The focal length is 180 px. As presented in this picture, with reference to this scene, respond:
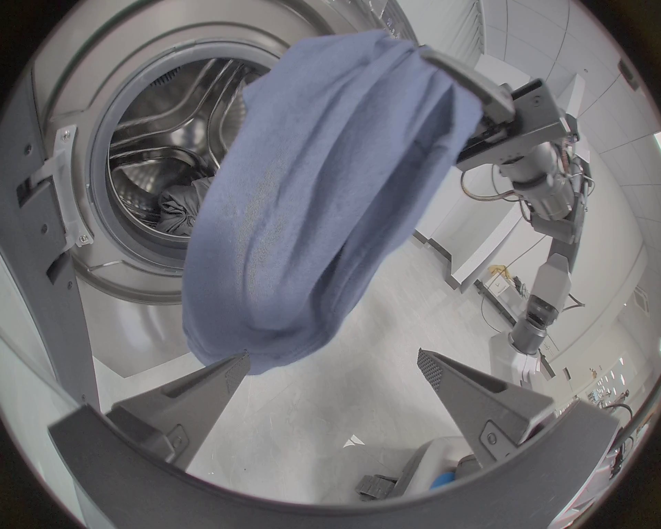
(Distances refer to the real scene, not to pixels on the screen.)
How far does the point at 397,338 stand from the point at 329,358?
0.391 m

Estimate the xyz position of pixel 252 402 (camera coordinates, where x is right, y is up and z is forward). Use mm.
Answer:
(-202, -361, 371)

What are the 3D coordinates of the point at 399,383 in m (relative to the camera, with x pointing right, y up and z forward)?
(0.272, -0.472, 0.597)

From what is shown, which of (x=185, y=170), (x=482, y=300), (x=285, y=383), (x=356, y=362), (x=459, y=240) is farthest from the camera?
(x=459, y=240)

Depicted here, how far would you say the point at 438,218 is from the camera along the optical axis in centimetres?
210.4

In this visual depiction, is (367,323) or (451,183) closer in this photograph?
(367,323)

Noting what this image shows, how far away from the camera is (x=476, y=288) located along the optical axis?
1955 millimetres

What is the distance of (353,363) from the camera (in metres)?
0.593

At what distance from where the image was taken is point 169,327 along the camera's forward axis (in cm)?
26.0

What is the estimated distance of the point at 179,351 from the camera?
0.322 metres

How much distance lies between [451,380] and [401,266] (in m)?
1.440

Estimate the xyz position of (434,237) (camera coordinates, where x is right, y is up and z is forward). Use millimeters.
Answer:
(1481, 371, 2302)

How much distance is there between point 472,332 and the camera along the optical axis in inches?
45.31

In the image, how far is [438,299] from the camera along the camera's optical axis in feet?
4.155

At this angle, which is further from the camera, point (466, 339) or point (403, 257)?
point (403, 257)

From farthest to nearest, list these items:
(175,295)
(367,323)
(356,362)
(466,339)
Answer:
(466,339)
(367,323)
(356,362)
(175,295)

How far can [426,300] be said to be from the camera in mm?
1179

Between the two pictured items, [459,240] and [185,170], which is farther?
[459,240]

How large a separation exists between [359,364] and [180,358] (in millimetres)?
571

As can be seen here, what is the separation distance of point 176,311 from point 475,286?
2.843 meters

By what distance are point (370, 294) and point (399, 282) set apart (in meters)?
0.355

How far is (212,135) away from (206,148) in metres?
0.037

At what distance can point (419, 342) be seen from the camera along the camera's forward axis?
2.697 ft
